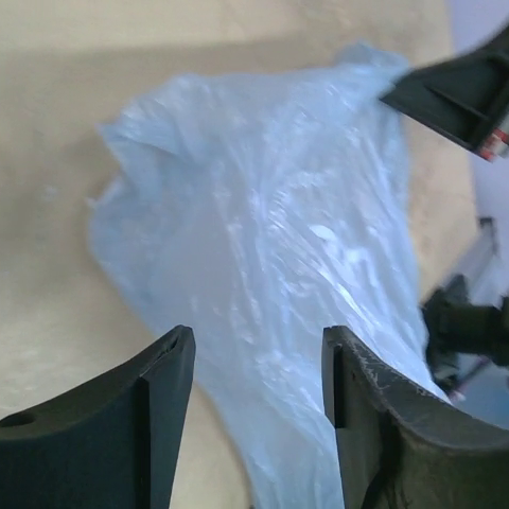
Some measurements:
Operator: Do I correct left or right to get aligned with the trash bag located at (251, 244)?
Robot: left
Operator: What's the depth of the trash bag located at (251, 244) in this frame? Give it in metres. Roughly is fine. Just the number.
Robot: 0.24
